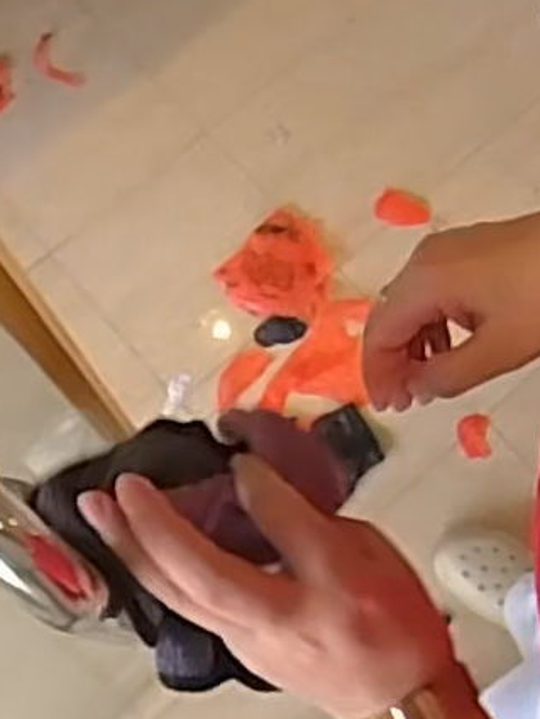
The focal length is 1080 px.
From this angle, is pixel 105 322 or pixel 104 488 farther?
pixel 105 322

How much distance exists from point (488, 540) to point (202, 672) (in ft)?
3.257

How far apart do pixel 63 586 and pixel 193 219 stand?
120.4 cm

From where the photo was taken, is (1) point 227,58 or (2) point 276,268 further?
(1) point 227,58

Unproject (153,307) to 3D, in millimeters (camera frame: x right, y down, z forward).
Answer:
(-163, -75, 1503)

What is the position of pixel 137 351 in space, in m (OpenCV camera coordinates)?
(-0.182, -0.013, 1.491)

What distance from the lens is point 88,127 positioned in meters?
1.577

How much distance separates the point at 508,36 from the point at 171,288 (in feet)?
2.433

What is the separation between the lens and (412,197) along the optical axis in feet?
5.198

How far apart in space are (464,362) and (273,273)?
1.019 m

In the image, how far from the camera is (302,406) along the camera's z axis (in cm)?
144.5

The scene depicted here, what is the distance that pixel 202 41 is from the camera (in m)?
1.683

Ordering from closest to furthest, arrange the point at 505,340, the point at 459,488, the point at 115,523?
1. the point at 115,523
2. the point at 505,340
3. the point at 459,488

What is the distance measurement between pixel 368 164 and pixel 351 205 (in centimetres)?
7.8

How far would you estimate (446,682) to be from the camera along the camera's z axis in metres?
0.431

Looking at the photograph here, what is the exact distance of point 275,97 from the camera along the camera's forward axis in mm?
1647

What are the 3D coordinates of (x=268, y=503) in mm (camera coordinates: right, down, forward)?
(-1, 53, 406)

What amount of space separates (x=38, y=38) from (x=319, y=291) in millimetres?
637

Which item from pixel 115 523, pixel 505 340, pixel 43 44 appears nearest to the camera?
pixel 115 523

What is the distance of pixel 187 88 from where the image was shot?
164.7 centimetres

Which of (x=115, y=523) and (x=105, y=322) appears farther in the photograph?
(x=105, y=322)

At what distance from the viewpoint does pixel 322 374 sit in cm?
146.2

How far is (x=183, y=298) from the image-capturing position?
1.512 metres
